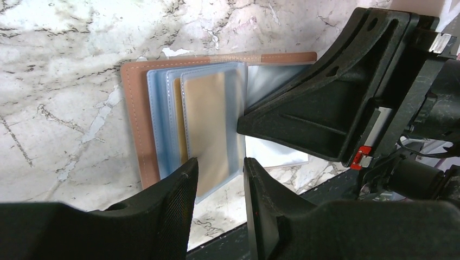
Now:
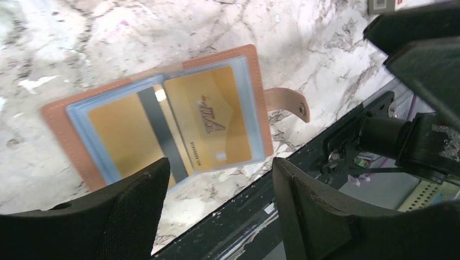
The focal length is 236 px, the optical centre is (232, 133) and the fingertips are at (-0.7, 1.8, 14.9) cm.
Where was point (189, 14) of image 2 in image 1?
[301, 26]
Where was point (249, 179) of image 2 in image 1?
[296, 190]
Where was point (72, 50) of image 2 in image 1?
[210, 31]
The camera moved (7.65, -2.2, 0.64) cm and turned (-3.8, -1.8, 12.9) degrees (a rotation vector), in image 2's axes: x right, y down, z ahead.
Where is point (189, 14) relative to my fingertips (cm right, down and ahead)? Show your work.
In image 1: (301, 26)
Lens distortion: small
Corrected for the turn = (301, 26) rotated by (3.8, 1.8, -12.9) degrees = (283, -9)
Shift in x = 283 − 189 = 94 px
Pixels from centre = 283 − 232 = 51 px
Depth = (focal length × move right − pixels from centre × move ahead) ÷ shift = (236 × 7.65 − 51 × 0.64) ÷ 94 = (1805.4 − 32.64) ÷ 94 = 1772.76 ÷ 94 = 18.9 cm
Right of the camera = (x − centre x) × depth ÷ focal length = (189 − 232) × 18.9 ÷ 236 = -3.4 cm
Down from the camera = (y − centre y) × depth ÷ focal length = (14 − 133) × 18.9 ÷ 236 = -9.5 cm
Offset = (right, down, depth) − fingertips = (-3.4, -9.5, 18.9) − (-0.7, 1.8, 14.9) = (-2.7, -11.3, 4.0) cm
Is that point where the fingertips would close? no
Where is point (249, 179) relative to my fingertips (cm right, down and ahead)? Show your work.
In image 1: (296, 190)
Lens distortion: small
Corrected for the turn = (296, 190) rotated by (3.8, 1.8, -12.9) degrees = (313, 158)
Shift in x = 313 − 249 = 64 px
Pixels from centre = 313 − 232 = 81 px
Depth = (focal length × move right − pixels from centre × move ahead) ÷ shift = (236 × 7.65 − 81 × 0.64) ÷ 64 = (1805.4 − 51.84) ÷ 64 = 1753.56 ÷ 64 = 27.4 cm
Right of the camera = (x − centre x) × depth ÷ focal length = (249 − 232) × 27.4 ÷ 236 = 2.0 cm
Down from the camera = (y − centre y) × depth ÷ focal length = (179 − 133) × 27.4 ÷ 236 = 5.3 cm
Offset = (right, down, depth) − fingertips = (2.0, 5.3, 27.4) − (-0.7, 1.8, 14.9) = (2.7, 3.5, 12.5) cm
Is that point where the fingertips would close? no
